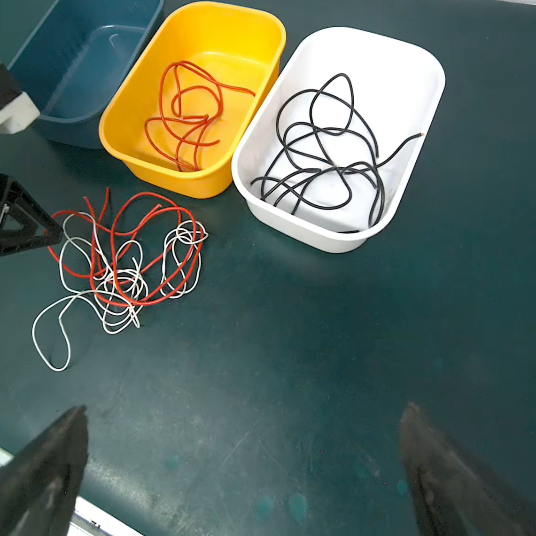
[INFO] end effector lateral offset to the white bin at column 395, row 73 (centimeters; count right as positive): 19.2
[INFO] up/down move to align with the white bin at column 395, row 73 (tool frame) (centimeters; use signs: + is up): 9.3
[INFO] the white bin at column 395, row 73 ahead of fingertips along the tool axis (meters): 0.375
